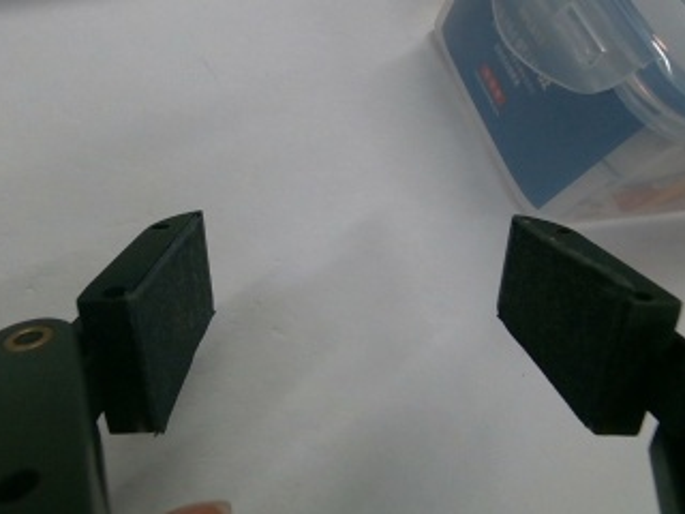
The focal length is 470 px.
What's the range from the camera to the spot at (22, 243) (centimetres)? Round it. 12 centimetres.
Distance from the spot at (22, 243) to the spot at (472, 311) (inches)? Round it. 5 inches.
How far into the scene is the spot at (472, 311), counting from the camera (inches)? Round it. 6 inches.
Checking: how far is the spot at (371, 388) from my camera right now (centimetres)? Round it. 13 centimetres.
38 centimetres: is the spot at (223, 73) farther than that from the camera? No.
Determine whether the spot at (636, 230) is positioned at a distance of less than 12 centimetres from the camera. No.
